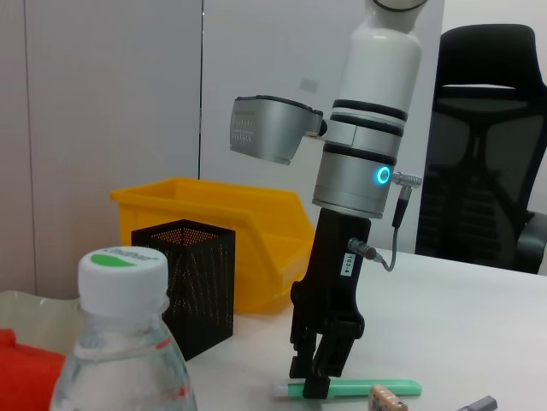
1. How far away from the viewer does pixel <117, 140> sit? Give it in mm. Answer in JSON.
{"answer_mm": 727}
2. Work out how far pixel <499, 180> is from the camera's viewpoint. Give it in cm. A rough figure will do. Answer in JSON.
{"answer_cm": 161}
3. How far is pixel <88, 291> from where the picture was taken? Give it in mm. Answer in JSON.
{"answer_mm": 184}
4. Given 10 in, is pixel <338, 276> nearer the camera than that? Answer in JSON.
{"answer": false}
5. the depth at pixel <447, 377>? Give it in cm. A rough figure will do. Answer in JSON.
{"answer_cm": 47}
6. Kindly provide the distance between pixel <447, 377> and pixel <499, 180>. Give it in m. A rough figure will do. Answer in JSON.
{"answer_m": 1.29}
